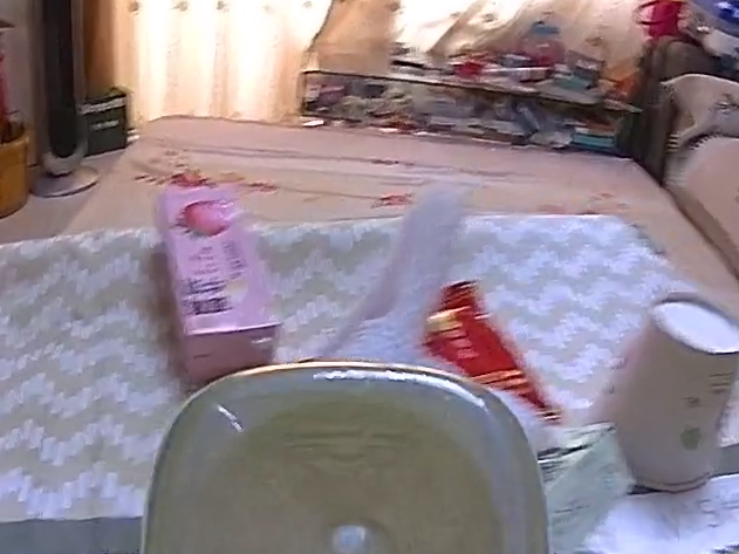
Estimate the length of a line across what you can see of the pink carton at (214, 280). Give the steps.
Real size ≈ 5.7 cm
Endpoints: (169, 289), (263, 272)
Apparent size = √((263 − 169)² + (289 − 272)²) = 96 px
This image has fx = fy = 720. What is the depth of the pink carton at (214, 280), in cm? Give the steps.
Depth = focal length × real size ÷ apparent size = 720 × 5.7 ÷ 96 = 42.8 cm
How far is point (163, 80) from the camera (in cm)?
274.8
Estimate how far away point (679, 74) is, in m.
2.18
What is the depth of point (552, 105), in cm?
251.8
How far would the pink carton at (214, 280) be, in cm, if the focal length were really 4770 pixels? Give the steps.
Depth = focal length × real size ÷ apparent size = 4770 × 5.7 ÷ 96 = 283.2 cm
